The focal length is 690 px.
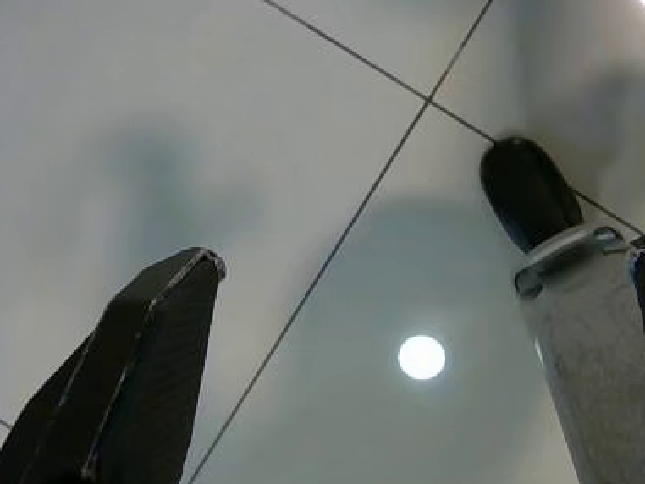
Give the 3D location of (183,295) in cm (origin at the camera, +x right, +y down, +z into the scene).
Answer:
(-1.9, 0.7, 9.6)

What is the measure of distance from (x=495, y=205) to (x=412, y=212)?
3.06 inches

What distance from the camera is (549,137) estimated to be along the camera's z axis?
1.976 ft

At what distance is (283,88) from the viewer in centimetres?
63.9

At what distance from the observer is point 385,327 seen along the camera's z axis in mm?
680

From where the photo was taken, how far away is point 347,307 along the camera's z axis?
681 millimetres

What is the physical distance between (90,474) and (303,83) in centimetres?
59.0

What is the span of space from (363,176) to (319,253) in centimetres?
8.8

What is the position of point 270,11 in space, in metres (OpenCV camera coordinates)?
(-0.047, -0.211, 0.622)

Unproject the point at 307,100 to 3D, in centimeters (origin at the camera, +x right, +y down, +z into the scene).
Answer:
(-1.4, -13.2, 63.8)

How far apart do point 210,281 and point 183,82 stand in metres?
0.580

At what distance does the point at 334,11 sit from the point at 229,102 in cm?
13.1

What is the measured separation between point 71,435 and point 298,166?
1.932 ft

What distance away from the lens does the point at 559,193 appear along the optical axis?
1.935 ft

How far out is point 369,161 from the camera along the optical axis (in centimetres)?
63.6

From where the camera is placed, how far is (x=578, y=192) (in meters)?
0.611

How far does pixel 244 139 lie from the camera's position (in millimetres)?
657

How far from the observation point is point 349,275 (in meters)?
0.673
